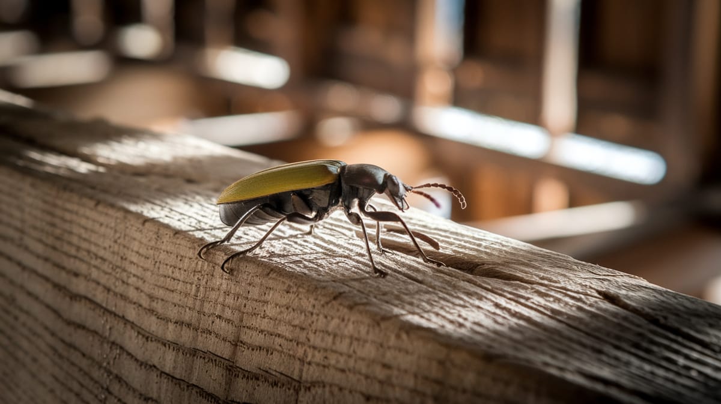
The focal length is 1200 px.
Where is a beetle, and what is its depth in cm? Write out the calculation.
Pixel: (316, 201)
Edges: (217, 203), (461, 194)
Apparent span = √((461 - 217)² + (203 - 194)²) = 244 px
Actual span ≈ 2.3 cm
Distance = focal length · actual span / apparent span = 1200 · 2.3 / 244 = 11.3 cm
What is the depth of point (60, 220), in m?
0.111
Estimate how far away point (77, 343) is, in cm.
10.6
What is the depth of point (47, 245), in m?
0.112
